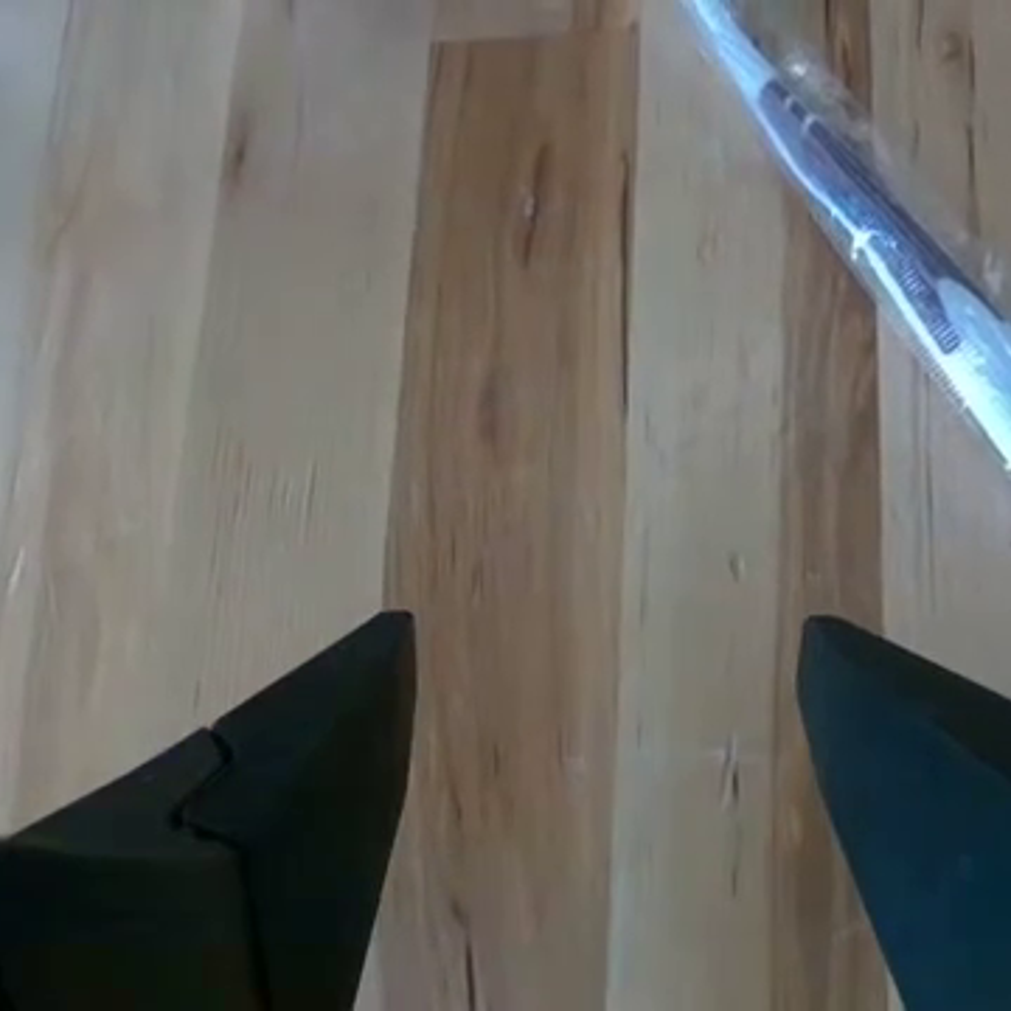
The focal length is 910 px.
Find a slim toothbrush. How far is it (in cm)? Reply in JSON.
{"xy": [995, 374], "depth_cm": 14.7}
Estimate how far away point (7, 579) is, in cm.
18.3
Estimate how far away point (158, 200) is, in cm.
19.4
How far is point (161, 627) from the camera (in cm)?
17.5
